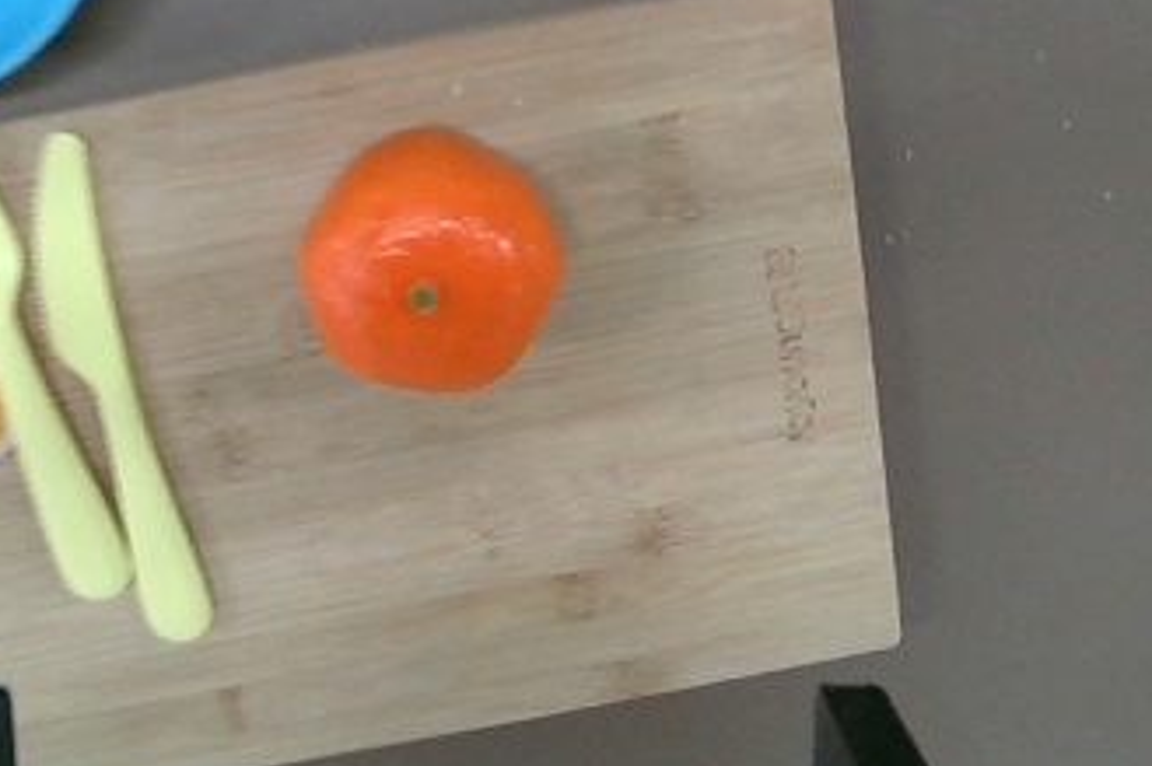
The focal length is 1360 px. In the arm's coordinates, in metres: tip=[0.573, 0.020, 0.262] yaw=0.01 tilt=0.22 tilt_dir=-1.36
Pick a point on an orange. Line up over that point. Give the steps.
Orange: at (428, 250)
Going straight down, the gripper lands at: (427, 201)
Error right in the picture ~ 0.000 m
Error up in the picture ~ -0.012 m
Picture right, in the arm's axes = (cos(yaw), sin(yaw)) = (cos(0.01), sin(0.01)) = (1.000, 0.010)
Picture up, in the arm's axes = (-sin(yaw), cos(yaw)) = (-0.010, 1.000)
Move = error right * picture right + error up * picture up = 0.000 * (1.000, 0.010) + (-0.012) * (-0.010, 1.000) = (0.000, -0.012) m
Goal = tip + move = (0.573, 0.020) + (0.000, -0.012) = (0.573, 0.008) m
Distance to move = sqrt(0.000**2 + (-0.012)**2) = 0.012 m
Lined up already (within 0.02 m)? 0.012 < 0.02, so yes
